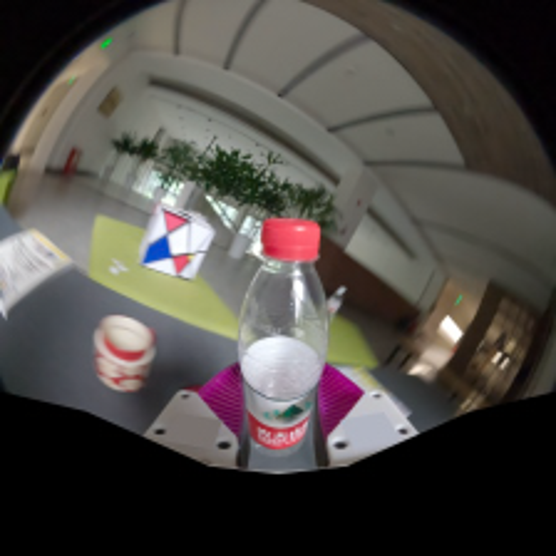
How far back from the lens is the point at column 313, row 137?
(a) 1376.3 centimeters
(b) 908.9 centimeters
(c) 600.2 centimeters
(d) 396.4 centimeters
d
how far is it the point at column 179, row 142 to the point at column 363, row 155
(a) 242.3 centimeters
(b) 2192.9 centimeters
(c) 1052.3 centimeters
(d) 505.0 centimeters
d
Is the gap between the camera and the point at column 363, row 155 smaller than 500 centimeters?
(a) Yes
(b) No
a
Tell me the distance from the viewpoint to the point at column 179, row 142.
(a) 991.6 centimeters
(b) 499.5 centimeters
b
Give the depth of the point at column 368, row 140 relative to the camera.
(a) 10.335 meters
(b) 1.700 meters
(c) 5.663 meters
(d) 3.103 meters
d
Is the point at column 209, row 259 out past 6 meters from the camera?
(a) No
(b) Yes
a
